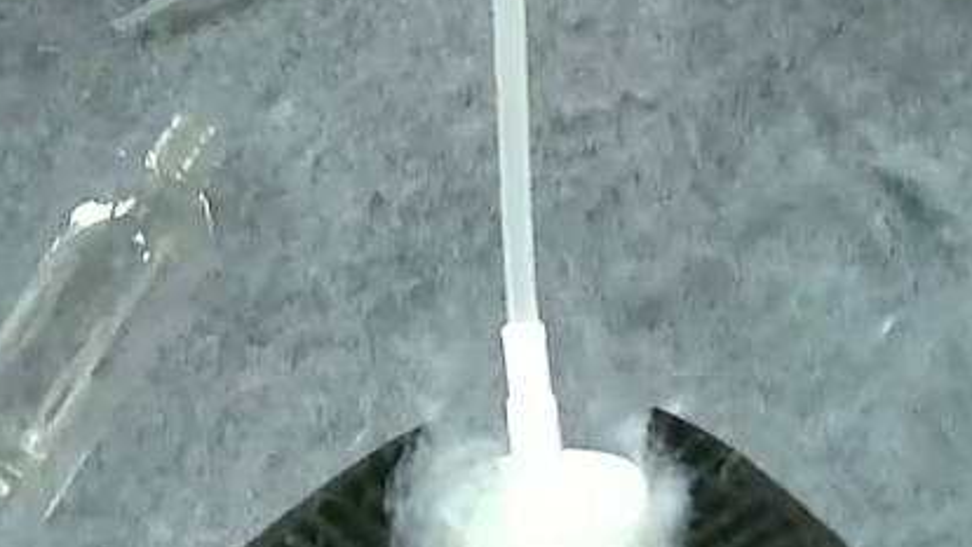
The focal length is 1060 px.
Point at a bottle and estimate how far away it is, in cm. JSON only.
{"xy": [22, 423], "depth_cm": 28.3}
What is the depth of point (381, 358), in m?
0.277
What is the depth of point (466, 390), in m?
0.277
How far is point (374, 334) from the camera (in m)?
0.277
